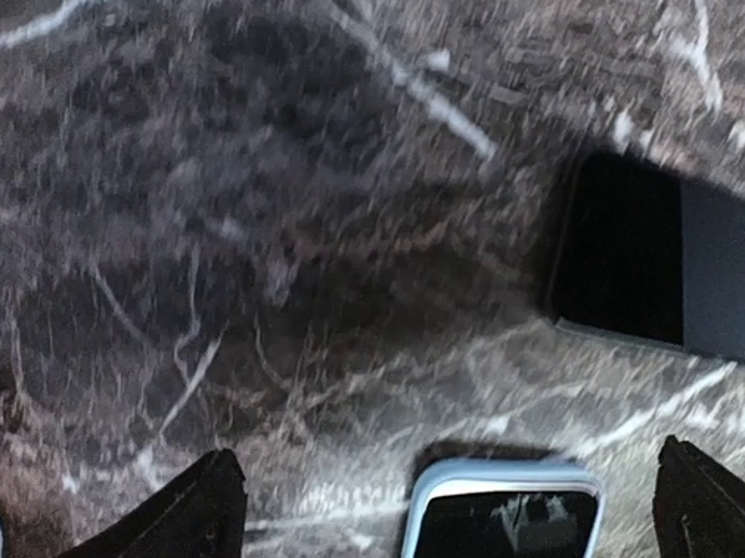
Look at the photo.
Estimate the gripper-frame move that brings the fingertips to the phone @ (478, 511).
Right: 12 millimeters, down: 77 millimeters and forward: 42 millimeters
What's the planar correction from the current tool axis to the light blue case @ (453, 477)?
Right: 2 millimeters and down: 63 millimeters
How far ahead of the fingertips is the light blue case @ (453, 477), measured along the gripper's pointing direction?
47 millimeters
